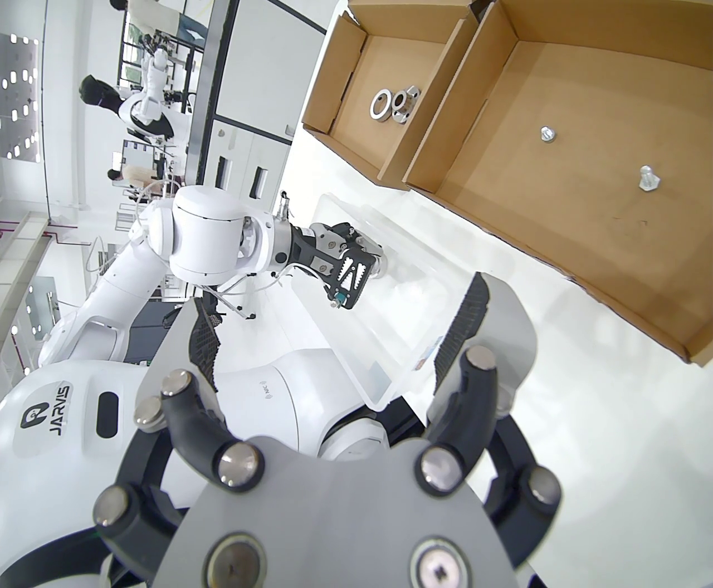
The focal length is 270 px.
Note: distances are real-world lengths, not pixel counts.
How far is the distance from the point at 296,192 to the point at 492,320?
2.358ft

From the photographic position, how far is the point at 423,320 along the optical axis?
401 mm

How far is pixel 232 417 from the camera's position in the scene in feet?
1.36

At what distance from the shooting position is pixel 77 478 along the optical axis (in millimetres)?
269

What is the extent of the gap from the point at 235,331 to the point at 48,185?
4.48 meters

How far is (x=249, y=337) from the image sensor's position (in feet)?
11.28

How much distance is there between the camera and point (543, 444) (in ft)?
0.89

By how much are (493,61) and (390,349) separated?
0.42 metres

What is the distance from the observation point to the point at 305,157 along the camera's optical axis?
68.9 cm

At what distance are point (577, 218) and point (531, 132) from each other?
4.47 inches

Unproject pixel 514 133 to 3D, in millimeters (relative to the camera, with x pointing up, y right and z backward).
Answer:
(181, 206, -298)

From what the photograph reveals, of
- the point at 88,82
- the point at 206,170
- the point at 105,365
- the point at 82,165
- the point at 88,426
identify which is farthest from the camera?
the point at 82,165

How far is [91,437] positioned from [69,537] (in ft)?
0.34

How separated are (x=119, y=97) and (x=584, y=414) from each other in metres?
2.71

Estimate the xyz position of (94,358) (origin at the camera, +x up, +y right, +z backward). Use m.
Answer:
(-0.118, -0.400, -0.423)

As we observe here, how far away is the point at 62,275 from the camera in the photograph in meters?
4.89

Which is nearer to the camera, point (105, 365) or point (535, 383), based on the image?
point (535, 383)

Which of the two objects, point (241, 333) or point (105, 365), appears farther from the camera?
point (241, 333)

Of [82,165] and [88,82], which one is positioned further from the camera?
[82,165]

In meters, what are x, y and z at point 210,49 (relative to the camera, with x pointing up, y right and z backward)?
(0.722, -0.393, -0.771)

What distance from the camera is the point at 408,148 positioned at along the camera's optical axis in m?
0.37

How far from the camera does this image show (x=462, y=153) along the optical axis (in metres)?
0.35

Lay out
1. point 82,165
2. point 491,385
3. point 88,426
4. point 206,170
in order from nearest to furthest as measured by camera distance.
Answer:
point 491,385 → point 88,426 → point 206,170 → point 82,165
